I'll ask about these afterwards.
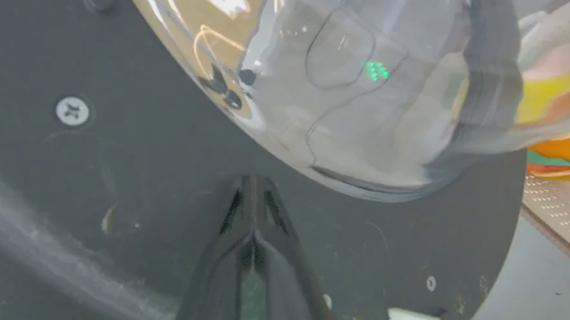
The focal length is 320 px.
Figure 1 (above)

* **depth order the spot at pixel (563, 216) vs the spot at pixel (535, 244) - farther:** The spot at pixel (535, 244).
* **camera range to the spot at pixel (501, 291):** 51.5 centimetres.
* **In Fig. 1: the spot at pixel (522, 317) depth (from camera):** 48.8 centimetres.
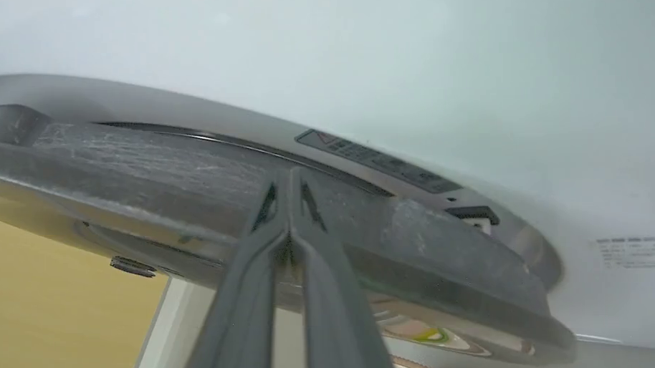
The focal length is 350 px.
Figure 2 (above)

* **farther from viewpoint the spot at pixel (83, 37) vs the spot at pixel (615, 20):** The spot at pixel (83, 37).
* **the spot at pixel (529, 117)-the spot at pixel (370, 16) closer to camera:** The spot at pixel (370, 16).
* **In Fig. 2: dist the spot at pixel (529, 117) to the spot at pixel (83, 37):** 12.1 centimetres.
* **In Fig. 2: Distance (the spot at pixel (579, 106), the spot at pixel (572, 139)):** 1.5 centimetres.
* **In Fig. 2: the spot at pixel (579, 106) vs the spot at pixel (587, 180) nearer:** The spot at pixel (579, 106).
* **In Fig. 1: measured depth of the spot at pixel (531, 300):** 48.5 centimetres.
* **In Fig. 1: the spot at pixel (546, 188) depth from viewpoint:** 44.0 centimetres.
